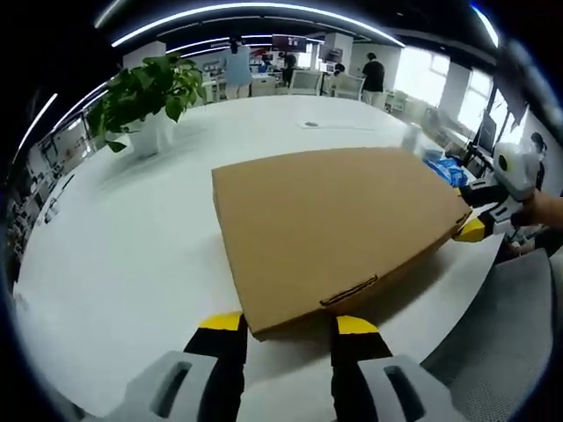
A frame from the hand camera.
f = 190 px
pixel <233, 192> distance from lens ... 14.1 cm
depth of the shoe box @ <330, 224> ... 12.4 cm
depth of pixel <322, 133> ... 47.0 cm
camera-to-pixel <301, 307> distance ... 8.9 cm
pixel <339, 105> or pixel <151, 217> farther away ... Pixel <339, 105>
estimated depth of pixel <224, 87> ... 200.3 cm
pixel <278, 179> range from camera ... 15.2 cm
